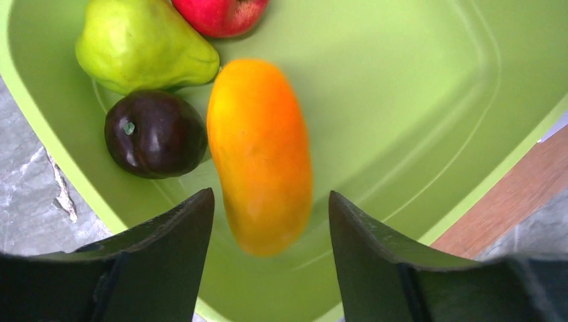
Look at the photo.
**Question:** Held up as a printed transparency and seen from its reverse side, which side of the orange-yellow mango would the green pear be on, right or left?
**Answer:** right

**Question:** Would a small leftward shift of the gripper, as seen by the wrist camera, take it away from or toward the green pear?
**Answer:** toward

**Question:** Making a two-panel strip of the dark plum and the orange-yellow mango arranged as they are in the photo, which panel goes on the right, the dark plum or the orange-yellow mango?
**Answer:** the orange-yellow mango

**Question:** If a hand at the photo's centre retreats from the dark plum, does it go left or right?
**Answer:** right

